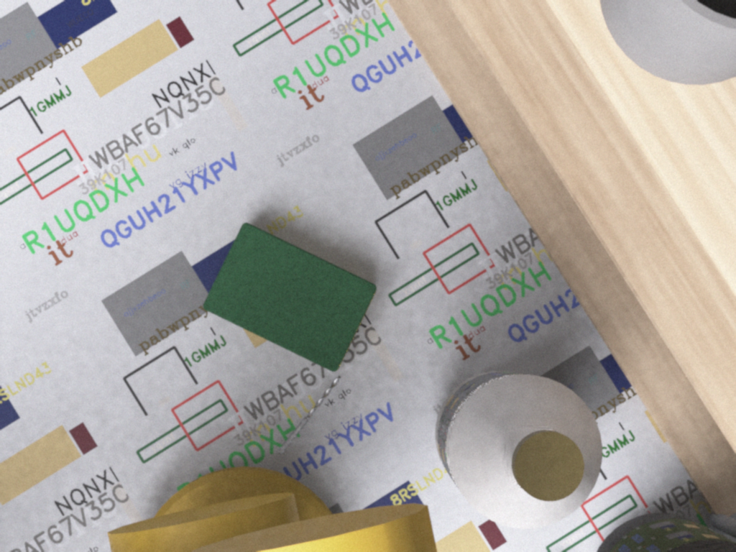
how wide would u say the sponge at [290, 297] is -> 5.6 centimetres
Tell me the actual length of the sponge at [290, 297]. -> I make the sponge at [290, 297] about 8.7 centimetres.
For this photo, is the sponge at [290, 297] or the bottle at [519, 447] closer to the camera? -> The bottle is in front.
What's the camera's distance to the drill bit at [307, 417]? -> 106.4 centimetres or so.
